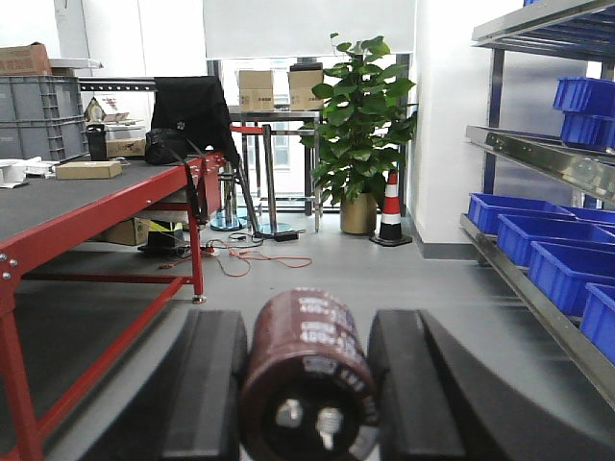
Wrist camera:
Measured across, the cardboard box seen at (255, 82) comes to 0.22 m.
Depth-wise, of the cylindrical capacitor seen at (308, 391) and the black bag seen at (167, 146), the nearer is the cylindrical capacitor.
